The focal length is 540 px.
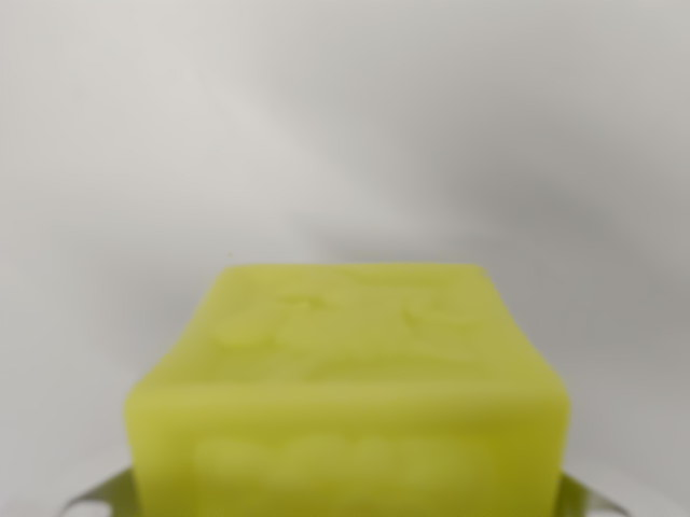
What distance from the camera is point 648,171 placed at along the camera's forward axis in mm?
162

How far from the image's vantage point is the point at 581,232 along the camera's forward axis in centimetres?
16.7

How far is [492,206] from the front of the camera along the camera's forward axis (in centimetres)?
16.5

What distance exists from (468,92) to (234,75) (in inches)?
2.60

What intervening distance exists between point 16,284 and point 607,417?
7.70 inches

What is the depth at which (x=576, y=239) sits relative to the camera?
16.8 cm

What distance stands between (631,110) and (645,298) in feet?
0.192

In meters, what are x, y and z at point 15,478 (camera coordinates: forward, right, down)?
(0.190, -0.117, 0.076)

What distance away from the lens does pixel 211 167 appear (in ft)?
0.528

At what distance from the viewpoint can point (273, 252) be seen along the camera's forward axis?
0.168 meters

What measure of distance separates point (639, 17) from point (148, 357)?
177mm

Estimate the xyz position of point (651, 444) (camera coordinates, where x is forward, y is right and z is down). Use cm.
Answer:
(18.8, 10.2, 6.3)

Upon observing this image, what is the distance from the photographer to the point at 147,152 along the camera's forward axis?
0.160m

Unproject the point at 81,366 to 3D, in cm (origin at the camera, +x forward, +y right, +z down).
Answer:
(17.9, -8.9, 3.5)

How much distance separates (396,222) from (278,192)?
37 mm

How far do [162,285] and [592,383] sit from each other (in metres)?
0.143

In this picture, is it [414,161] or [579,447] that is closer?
[414,161]

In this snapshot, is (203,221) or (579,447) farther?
(579,447)

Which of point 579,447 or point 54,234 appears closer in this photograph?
point 54,234

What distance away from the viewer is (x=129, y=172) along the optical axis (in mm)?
161

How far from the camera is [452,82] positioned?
6.09 inches
